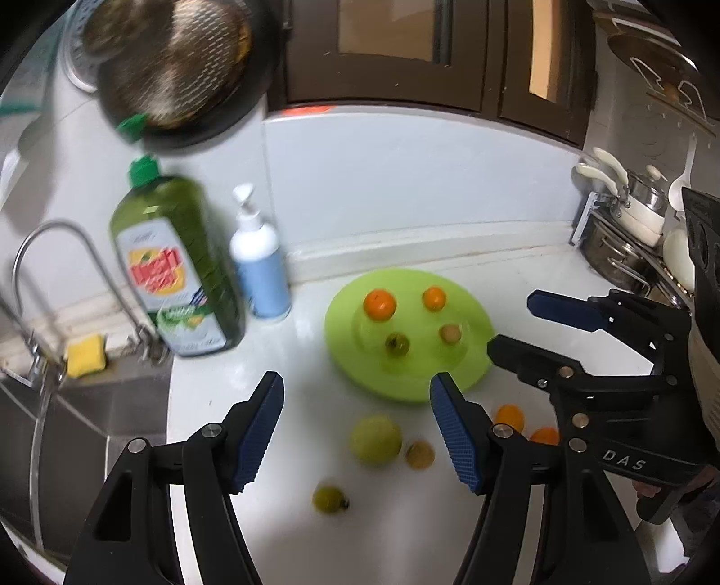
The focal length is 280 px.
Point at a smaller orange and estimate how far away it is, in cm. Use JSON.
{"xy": [378, 305], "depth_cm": 34.7}
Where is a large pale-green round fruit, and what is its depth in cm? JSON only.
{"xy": [376, 437], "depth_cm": 22.0}
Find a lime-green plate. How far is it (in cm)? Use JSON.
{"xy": [356, 338], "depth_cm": 34.0}
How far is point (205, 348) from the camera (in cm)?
30.4
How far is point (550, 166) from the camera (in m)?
0.412
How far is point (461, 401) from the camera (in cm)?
9.1
